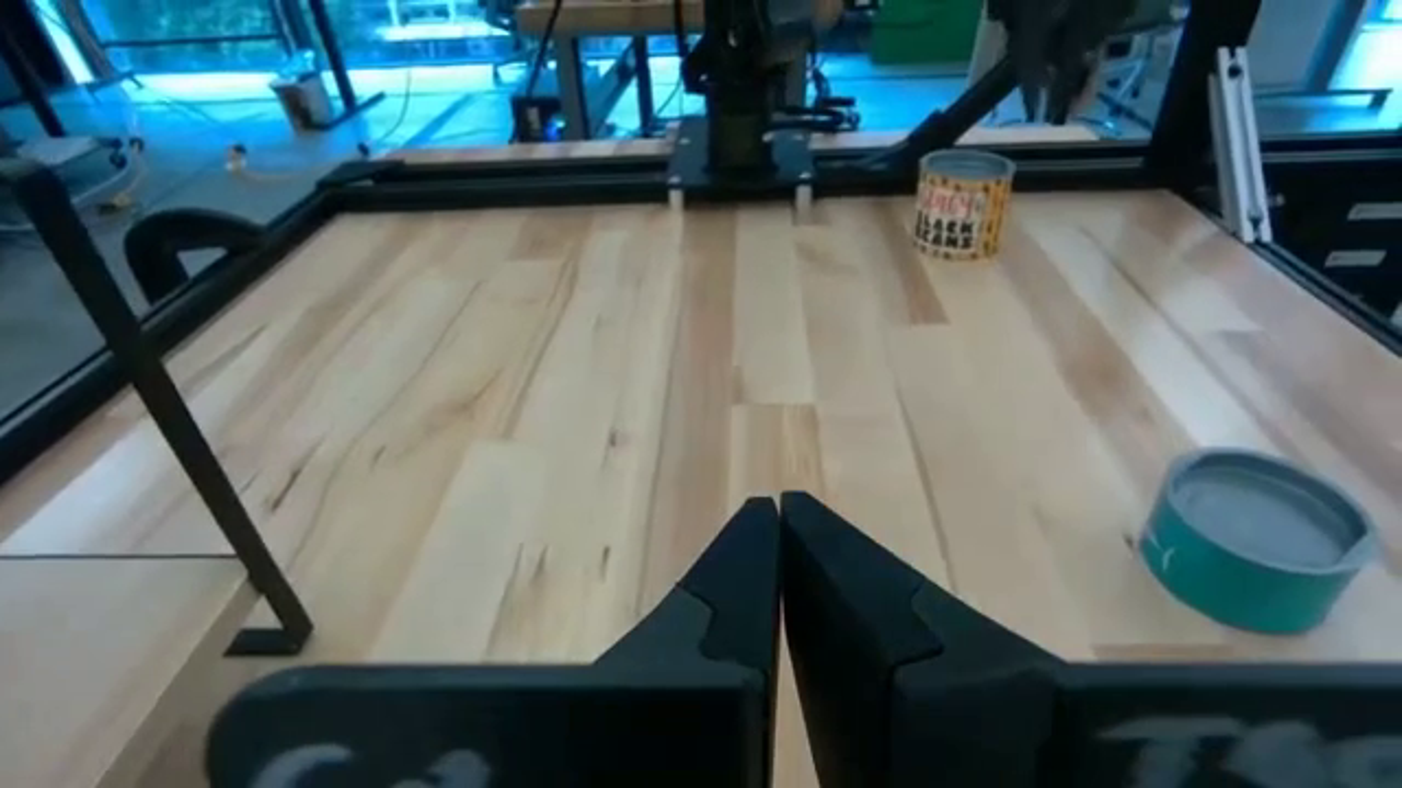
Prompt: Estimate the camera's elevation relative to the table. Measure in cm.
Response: 22.5 centimetres

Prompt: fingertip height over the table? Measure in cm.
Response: 14.4 centimetres

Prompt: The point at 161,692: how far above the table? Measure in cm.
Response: 4.5 centimetres

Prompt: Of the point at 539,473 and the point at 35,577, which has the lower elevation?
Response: the point at 539,473

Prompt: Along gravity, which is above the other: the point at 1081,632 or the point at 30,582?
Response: the point at 30,582

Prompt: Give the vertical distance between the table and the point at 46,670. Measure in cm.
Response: 4.5 centimetres

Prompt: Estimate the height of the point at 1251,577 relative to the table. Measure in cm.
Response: 2.2 centimetres

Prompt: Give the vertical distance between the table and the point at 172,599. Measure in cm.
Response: 4.5 centimetres

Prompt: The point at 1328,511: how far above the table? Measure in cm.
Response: 2.9 centimetres

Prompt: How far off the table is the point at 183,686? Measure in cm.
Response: 4.1 centimetres

